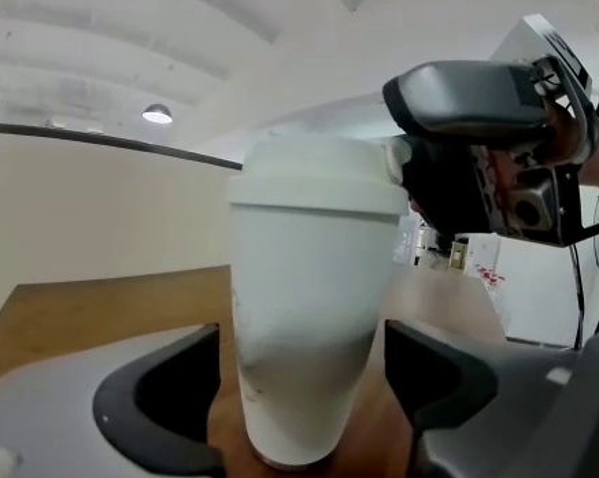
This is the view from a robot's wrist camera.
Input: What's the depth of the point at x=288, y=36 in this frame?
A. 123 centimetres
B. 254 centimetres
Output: B. 254 centimetres
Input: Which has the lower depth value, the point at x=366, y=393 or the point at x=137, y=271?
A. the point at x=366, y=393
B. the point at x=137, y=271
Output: A. the point at x=366, y=393
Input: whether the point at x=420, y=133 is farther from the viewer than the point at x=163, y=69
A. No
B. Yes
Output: A. No
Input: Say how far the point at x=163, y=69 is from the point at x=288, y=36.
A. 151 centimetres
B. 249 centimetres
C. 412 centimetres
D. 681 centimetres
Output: B. 249 centimetres
